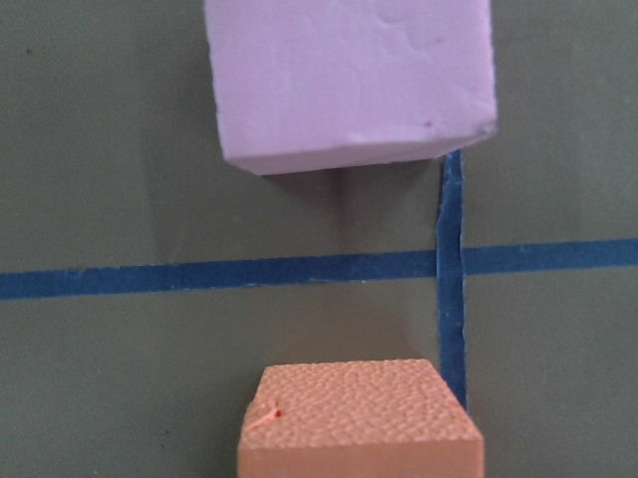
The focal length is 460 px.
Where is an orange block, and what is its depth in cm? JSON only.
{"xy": [359, 419], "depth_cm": 12.0}
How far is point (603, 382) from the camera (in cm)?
17.0
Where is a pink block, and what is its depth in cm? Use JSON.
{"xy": [349, 79], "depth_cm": 10.4}
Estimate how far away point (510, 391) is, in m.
0.170
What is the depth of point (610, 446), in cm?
17.2
